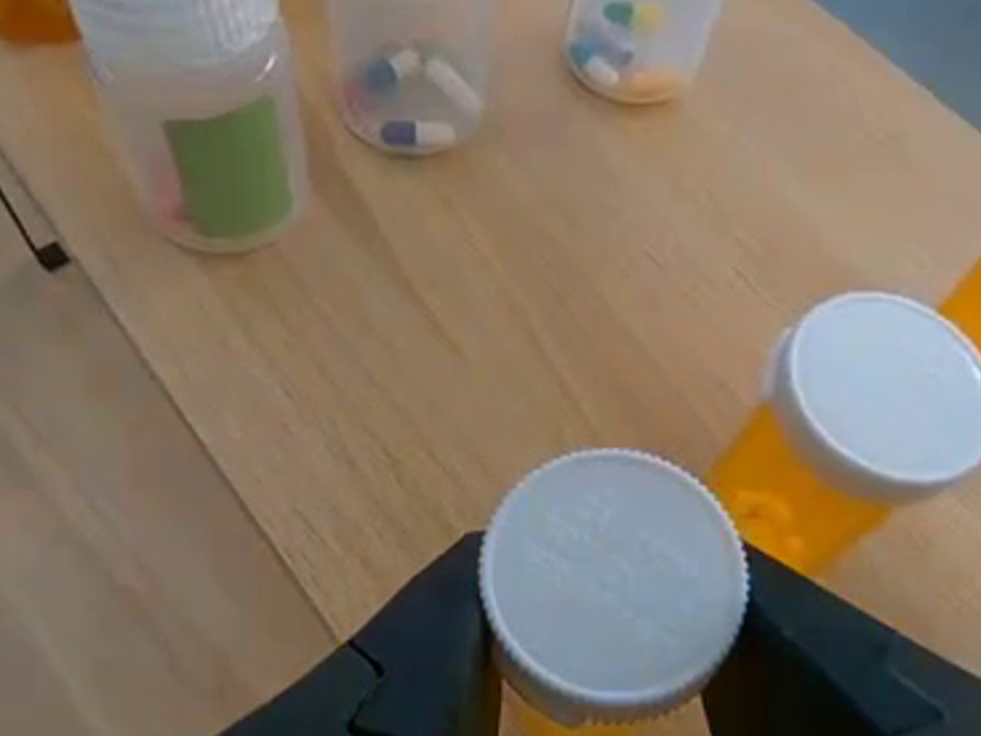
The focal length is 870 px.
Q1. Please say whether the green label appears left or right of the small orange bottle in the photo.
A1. left

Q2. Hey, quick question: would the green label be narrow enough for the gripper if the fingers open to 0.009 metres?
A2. no

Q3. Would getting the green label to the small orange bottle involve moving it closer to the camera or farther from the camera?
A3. closer

